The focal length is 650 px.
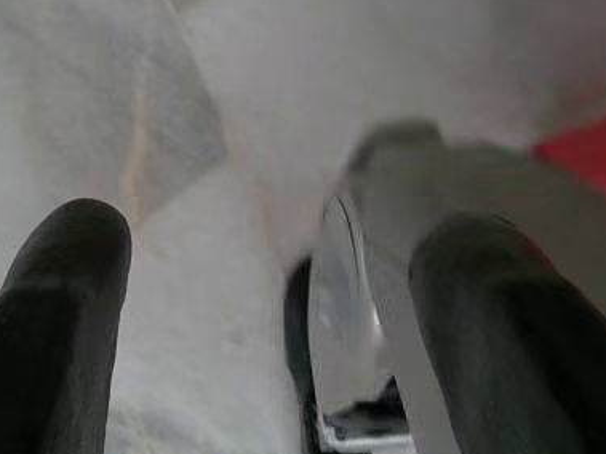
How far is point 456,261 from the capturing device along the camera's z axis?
9.5cm

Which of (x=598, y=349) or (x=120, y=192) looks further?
(x=120, y=192)

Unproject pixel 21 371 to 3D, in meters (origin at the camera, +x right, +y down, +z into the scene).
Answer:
(-0.027, 0.014, 0.059)

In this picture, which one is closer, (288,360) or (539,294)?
(539,294)

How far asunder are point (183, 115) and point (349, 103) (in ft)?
0.473

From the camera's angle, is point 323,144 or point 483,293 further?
point 323,144

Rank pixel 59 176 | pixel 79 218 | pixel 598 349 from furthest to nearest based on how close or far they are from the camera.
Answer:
1. pixel 59 176
2. pixel 79 218
3. pixel 598 349

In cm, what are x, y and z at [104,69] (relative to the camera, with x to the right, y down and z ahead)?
(-17.4, -13.8, 55.2)

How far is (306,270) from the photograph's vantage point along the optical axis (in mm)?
567

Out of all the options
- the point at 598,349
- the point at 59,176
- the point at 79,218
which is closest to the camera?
the point at 598,349

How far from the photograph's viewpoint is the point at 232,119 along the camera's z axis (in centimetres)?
56.0

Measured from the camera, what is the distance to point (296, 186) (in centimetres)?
56.5

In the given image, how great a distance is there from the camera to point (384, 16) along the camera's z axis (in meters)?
0.565

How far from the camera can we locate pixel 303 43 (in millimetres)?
562

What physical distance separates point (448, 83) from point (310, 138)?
4.95 inches

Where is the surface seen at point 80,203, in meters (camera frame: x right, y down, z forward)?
(-0.036, -0.004, 0.101)

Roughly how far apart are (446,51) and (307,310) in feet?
0.825

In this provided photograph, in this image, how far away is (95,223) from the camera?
3.70 inches

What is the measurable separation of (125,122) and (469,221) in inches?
19.48

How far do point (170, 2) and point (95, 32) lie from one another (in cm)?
7.1

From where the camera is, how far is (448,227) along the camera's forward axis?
0.340 feet

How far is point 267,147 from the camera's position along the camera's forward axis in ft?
1.844

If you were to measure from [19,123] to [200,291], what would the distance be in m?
0.219
